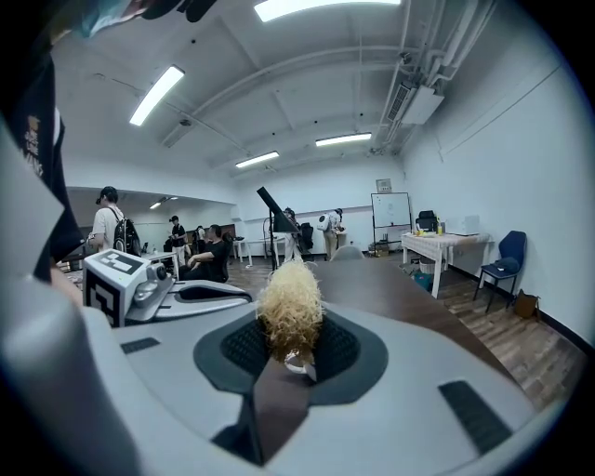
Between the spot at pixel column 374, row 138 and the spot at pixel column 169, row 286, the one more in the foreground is the spot at pixel column 169, row 286.
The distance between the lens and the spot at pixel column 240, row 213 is 4.98 metres.
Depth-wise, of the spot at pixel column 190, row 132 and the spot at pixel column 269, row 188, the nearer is the spot at pixel column 190, row 132.
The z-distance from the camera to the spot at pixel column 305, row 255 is 4.22 metres.
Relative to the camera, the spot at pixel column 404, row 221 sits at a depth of 3.18 metres.
